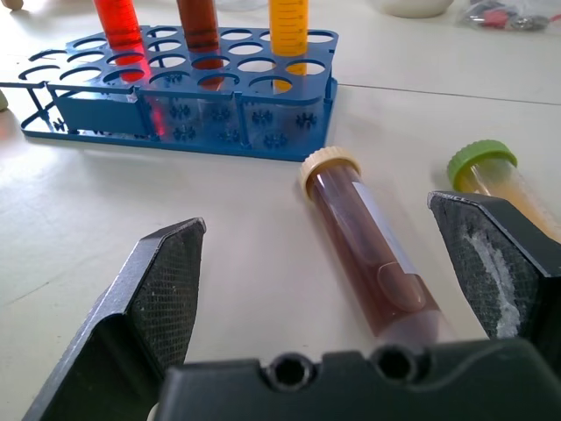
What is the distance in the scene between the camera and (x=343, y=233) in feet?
0.505

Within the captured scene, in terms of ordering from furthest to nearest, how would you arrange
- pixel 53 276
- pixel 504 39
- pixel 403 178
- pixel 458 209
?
pixel 504 39 > pixel 403 178 > pixel 53 276 > pixel 458 209

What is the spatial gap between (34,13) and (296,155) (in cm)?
47.0

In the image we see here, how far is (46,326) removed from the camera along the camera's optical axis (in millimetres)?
141

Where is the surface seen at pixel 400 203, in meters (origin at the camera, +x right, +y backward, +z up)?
(0.069, -0.193, 0.004)

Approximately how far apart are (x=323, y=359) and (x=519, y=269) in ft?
0.131

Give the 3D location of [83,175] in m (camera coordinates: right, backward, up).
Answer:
(-0.115, -0.206, 0.021)

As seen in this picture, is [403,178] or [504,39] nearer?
[403,178]

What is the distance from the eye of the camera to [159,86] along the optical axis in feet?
0.722

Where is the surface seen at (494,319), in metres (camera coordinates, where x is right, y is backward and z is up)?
(0.046, -0.072, -0.023)

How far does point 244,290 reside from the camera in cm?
14.9

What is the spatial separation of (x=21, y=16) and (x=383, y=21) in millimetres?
466

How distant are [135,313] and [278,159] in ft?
0.549

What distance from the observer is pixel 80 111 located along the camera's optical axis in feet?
0.746

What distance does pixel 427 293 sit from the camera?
0.431ft

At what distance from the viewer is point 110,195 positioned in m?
0.194

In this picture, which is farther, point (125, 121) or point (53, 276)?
point (125, 121)

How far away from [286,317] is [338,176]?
74 millimetres

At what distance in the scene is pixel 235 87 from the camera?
21.2cm

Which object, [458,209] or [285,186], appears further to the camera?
[285,186]

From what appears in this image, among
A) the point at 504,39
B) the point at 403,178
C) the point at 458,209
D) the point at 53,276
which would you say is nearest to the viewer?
the point at 458,209

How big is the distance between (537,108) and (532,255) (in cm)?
26.3

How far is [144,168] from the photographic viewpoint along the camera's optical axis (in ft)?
0.697
